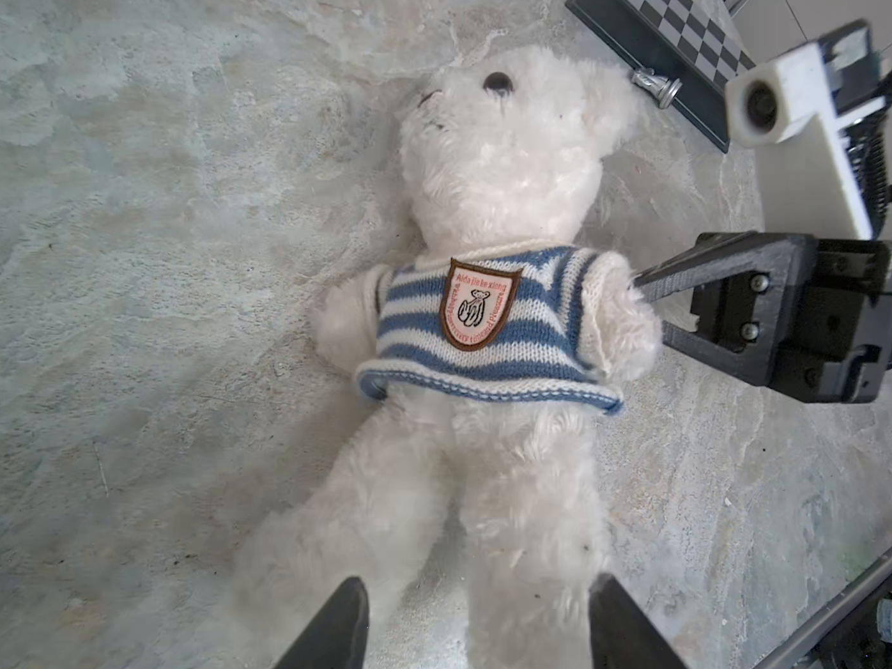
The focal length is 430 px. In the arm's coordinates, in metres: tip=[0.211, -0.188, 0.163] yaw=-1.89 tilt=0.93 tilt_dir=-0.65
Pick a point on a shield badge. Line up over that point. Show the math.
Shield badge: pixel (477, 303)
Going straight down, the gripper lands at: (371, 573)
Offset right in the picture: about 0.026 m
Offset up in the picture: about 0.102 m
Picture right, in the arm's axes = (cos(yaw), sin(yaw)) = (cos(-1.89), sin(-1.89)) = (-0.314, -0.949)
Picture up, in the arm's axes = (-sin(yaw), cos(yaw)) = (0.949, -0.314)
Move = offset right * picture right + offset up * picture up = 0.026 * (-0.314, -0.949) + 0.102 * (0.949, -0.314) = (0.089, -0.057) m
Goal = tip + move = (0.211, -0.188) + (0.089, -0.057) = (0.300, -0.245) m
Length of the move = sqrt(0.089^2 + (-0.057)^2) = 0.106 m
Lined up before the move (within 0.02 m)? 0.106 >= 0.02, so no
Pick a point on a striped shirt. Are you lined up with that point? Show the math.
Striped shirt: pixel (549, 349)
Going straight down, the gripper lands at: (371, 573)
Offset right in the picture: about 0.052 m
Offset up in the picture: about 0.081 m
Picture right, in the arm's axes = (cos(yaw), sin(yaw)) = (cos(-1.89), sin(-1.89)) = (-0.314, -0.949)
Picture up, in the arm's axes = (-sin(yaw), cos(yaw)) = (0.949, -0.314)
Move = offset right * picture right + offset up * picture up = 0.052 * (-0.314, -0.949) + 0.081 * (0.949, -0.314) = (0.061, -0.075) m
Goal = tip + move = (0.211, -0.188) + (0.061, -0.075) = (0.272, -0.263) m
Length of the move = sqrt(0.061^2 + (-0.075)^2) = 0.097 m
Lined up (within 0.02 m)? 0.097 >= 0.02, so no
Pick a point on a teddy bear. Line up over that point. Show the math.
Teddy bear: pixel (503, 163)
Going straight down, the gripper lands at: (371, 573)
Offset right in the picture: about 0.038 m
Offset up in the picture: about 0.177 m
Picture right, in the arm's axes = (cos(yaw), sin(yaw)) = (cos(-1.89), sin(-1.89)) = (-0.314, -0.949)
Picture up, in the arm's axes = (-sin(yaw), cos(yaw)) = (0.949, -0.314)
Move = offset right * picture right + offset up * picture up = 0.038 * (-0.314, -0.949) + 0.177 * (0.949, -0.314) = (0.156, -0.092) m
Goal = tip + move = (0.211, -0.188) + (0.156, -0.092) = (0.367, -0.280) m
Length of the move = sqrt(0.156^2 + (-0.092)^2) = 0.181 m
Lined up before the move (within 0.02 m)? 0.181 >= 0.02, so no
